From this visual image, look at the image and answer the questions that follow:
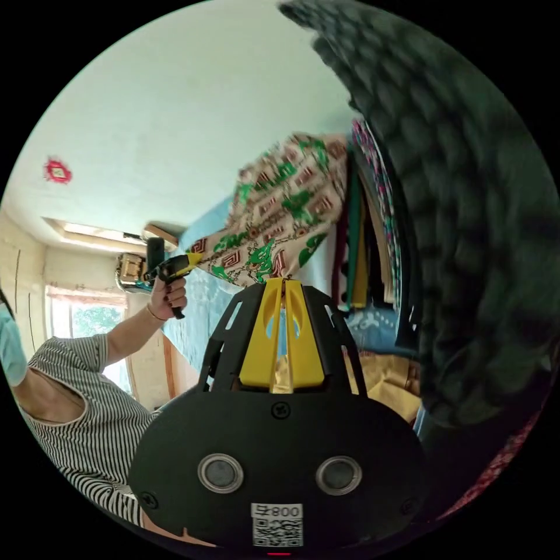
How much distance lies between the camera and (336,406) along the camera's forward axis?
0.147 ft

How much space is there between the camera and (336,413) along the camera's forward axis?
0.140 ft

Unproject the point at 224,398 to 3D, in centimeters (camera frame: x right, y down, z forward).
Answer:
(-2.0, 4.0, 4.7)

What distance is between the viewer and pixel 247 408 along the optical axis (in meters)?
0.045

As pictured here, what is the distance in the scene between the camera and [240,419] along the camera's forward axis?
0.135 ft

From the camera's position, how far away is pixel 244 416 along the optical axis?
0.139 feet

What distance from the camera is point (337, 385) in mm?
57

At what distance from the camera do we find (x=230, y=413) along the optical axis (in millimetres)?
43

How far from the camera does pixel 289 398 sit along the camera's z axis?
1.90 inches

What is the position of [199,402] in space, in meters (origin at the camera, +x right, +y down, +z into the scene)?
(-0.029, 0.041, 0.044)

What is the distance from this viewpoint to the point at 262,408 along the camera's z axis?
0.045 meters
